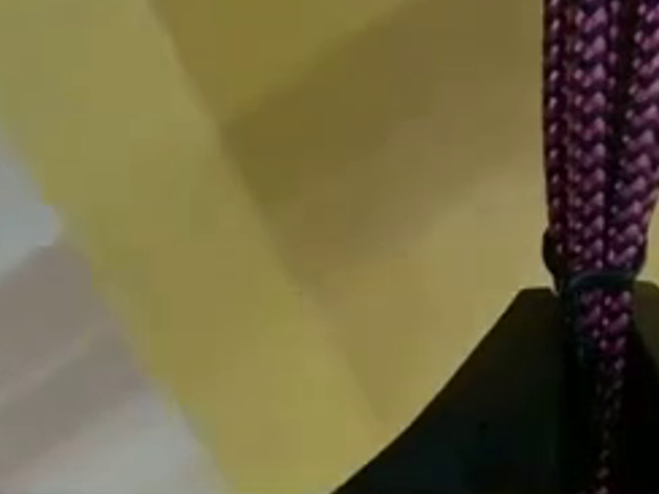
Operator: Is the spot at pixel [149, 220] nearer to the camera than the spot at pixel [422, 479], or the other way round?
Robot: The spot at pixel [422, 479]
Operator: The spot at pixel [63, 449] nearer to the lens than the spot at pixel [568, 93]? Return a boolean.
Robot: False
Operator: Give me the difference in range between the spot at pixel [503, 90] and the spot at pixel [614, 265], the first being farther. A rough figure will do.
Robot: 9 cm
Operator: The spot at pixel [614, 265] to the spot at pixel [63, 449], how far? A rough figure will do.
Robot: 15 cm
Operator: How far is the spot at pixel [271, 117] from where the picture was taken? A rough figure will do.
Robot: 17 cm
